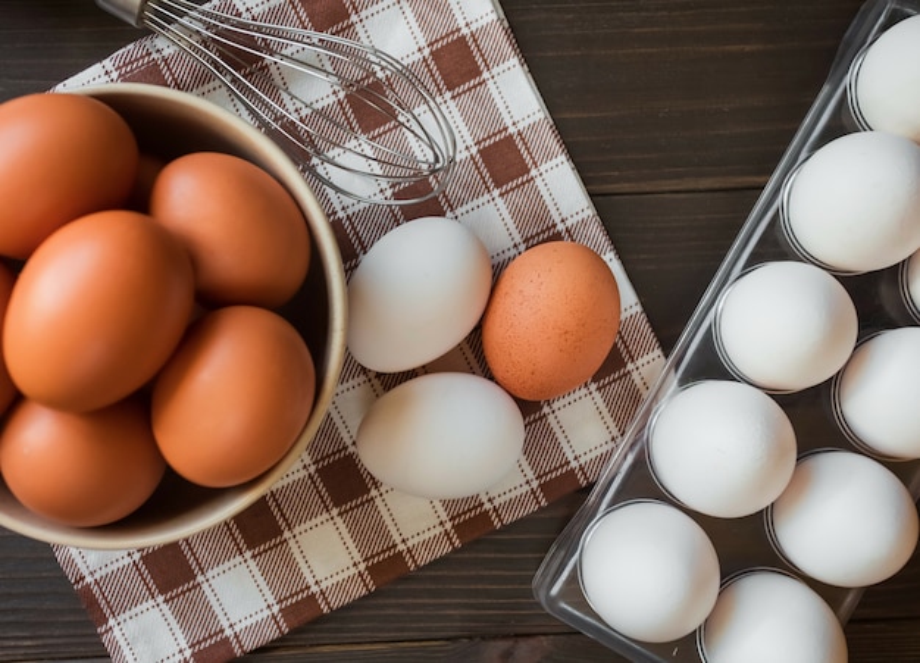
distance between the brown egg @ (232, 396) and the white egg on napkin @ (441, 435): 9.3 centimetres
required jaw opening for the white egg on napkin @ (441, 435): 4.2 centimetres
the brown egg @ (232, 396) real width: 4.3 centimetres
distance from camera to the brown egg @ (232, 396): 40.8 centimetres
